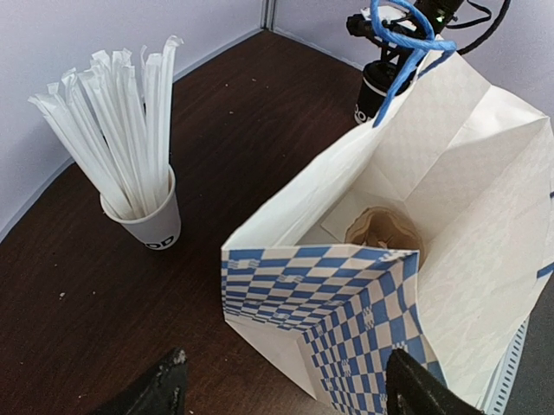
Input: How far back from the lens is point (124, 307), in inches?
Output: It's 12.8 inches away.
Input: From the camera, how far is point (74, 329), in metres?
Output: It's 0.298 metres away.
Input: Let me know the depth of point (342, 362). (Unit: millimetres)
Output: It's 179 millimetres away.
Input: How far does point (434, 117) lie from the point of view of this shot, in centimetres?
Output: Close to 25.9 centimetres.
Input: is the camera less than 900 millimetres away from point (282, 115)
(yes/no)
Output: Yes
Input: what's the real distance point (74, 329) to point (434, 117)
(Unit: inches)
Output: roughly 19.7 inches
